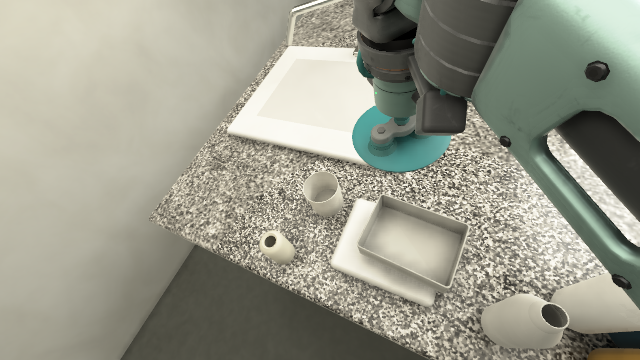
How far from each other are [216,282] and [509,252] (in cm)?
158.7

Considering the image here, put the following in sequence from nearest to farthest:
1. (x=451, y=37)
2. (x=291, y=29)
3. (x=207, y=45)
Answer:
(x=451, y=37) → (x=291, y=29) → (x=207, y=45)

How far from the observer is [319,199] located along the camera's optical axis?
0.69 meters

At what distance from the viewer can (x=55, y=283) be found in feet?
3.81

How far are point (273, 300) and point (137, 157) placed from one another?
3.461ft

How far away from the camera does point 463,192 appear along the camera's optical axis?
61.2 centimetres

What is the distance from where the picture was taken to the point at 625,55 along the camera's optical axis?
0.07 m

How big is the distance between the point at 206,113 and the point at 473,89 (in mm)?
1749

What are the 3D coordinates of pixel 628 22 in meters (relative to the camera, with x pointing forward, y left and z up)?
(0.067, -0.079, 0.040)

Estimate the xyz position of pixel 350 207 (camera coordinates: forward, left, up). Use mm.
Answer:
(662, -77, -69)

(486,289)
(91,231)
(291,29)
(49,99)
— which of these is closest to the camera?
(486,289)

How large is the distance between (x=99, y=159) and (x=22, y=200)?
11.42 inches

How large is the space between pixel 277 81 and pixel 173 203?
1.812 ft

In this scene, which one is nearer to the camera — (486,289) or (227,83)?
(486,289)

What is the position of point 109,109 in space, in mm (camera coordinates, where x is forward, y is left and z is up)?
(1183, 951, 318)

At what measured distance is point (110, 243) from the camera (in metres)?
1.32

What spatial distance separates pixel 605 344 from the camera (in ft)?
1.39

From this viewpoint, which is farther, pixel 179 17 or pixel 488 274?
pixel 179 17

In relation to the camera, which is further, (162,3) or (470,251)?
(162,3)

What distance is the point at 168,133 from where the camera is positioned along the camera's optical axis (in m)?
1.45

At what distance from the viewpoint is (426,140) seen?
0.29 meters

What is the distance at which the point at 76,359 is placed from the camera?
4.311ft

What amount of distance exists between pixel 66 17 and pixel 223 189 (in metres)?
0.95
